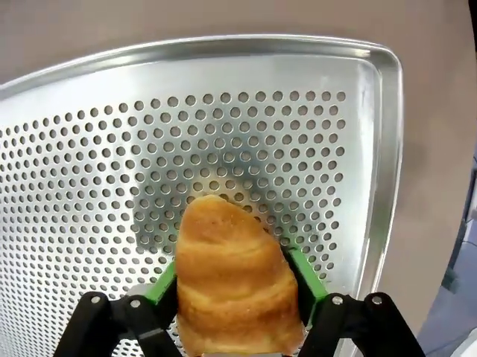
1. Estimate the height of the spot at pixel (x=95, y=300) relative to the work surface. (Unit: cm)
It's 5.4 centimeters up.
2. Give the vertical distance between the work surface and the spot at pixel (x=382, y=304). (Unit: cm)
Its height is 6.2 centimeters.
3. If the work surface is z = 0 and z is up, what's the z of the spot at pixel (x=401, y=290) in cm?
Its height is 0.0 centimeters.
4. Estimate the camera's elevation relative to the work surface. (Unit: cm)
The camera is at 12.8 centimeters.
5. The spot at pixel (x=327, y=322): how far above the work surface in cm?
It's 6.8 centimeters up.
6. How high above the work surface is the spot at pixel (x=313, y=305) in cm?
It's 5.3 centimeters up.
